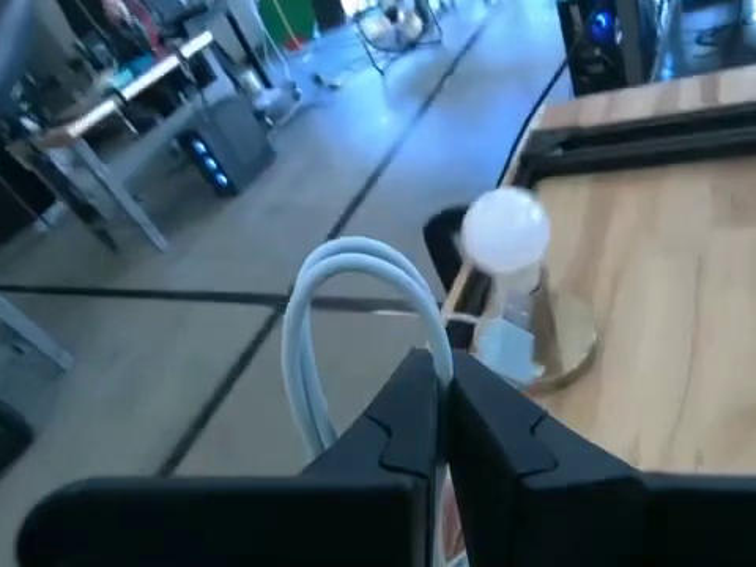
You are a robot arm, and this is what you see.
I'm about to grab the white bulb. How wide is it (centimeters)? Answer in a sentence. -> To fit around the white bulb, the fingers should spread 5.6 cm.
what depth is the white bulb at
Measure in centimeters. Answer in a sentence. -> The camera sees the white bulb at a depth of 32.9 cm.
